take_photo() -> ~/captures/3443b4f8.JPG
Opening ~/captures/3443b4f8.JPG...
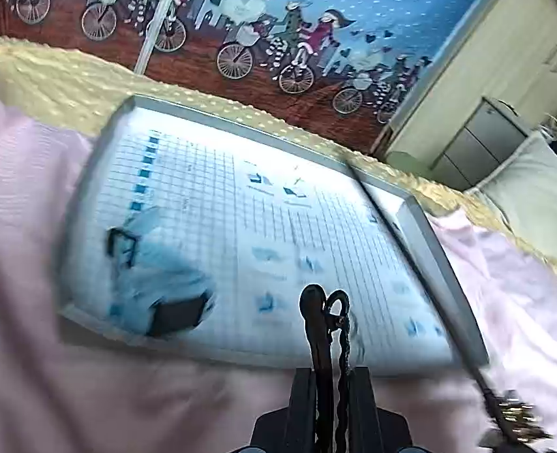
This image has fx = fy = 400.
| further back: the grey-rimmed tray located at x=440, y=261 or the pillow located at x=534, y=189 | the pillow |
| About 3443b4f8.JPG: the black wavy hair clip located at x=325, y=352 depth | 116 mm |
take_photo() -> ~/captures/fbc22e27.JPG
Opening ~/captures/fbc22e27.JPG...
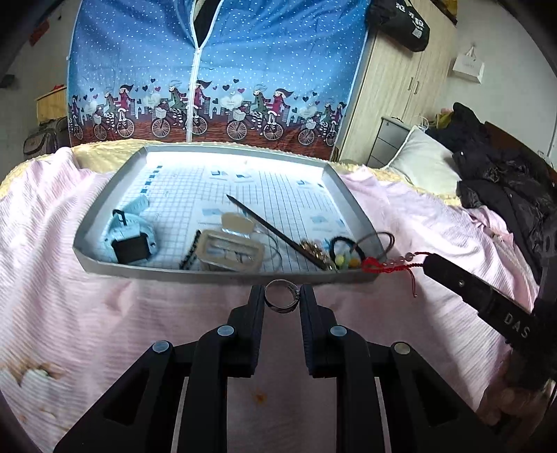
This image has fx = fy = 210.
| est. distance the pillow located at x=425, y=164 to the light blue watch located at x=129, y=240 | 920 mm |
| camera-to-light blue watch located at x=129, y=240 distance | 161 mm |
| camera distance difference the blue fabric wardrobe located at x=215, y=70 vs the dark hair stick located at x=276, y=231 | 437 mm |
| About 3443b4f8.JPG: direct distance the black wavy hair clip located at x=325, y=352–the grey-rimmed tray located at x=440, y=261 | 338 mm |
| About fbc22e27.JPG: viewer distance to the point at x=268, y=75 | 741 mm |
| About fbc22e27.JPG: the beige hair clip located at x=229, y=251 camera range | 200 mm |
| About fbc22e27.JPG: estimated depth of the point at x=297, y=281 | 200 mm |
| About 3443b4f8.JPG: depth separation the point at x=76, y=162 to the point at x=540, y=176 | 568 mm |
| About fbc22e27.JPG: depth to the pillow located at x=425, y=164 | 667 mm |
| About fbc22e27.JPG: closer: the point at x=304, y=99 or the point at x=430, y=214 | the point at x=430, y=214 |
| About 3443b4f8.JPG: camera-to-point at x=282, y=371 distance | 247 mm |
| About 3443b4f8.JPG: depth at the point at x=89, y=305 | 226 mm |
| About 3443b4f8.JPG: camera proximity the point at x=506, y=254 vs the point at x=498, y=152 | the point at x=506, y=254 |
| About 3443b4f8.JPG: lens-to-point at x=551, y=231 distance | 788 mm |
